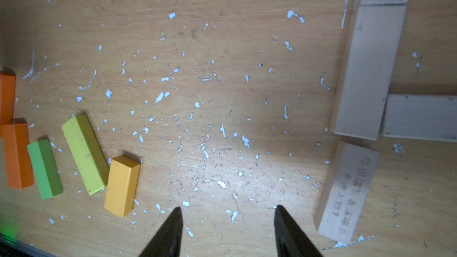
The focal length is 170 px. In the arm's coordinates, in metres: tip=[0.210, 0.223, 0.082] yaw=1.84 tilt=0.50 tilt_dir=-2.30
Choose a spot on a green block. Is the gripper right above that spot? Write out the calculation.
Green block: at (43, 163)
Where the gripper would land: (245, 169)
Offset right in the image ≈ -0.272 m
Offset up in the image ≈ -0.015 m (measured in the arm's xy plane; from this camera angle, the point appears above the landing spot)
Image right, in the arm's axes = (cos(yaw), sin(yaw)) = (cos(1.84), sin(1.84)) = (-0.266, 0.964)
Image up, in the arm's axes = (-sin(yaw), cos(yaw)) = (-0.964, -0.266)
Move = offset right × image right + offset up × image up = -0.272 × (-0.266, 0.964) + (-0.015) × (-0.964, -0.266) = (0.087, -0.258) m
New position = tip + move = (0.210, 0.223) + (0.087, -0.258) = (0.297, -0.035) m
Length of the move = √(0.087² + (-0.258)²) = 0.272 m
Lined up (within 0.02 m)? 0.272 ≥ 0.02, so no
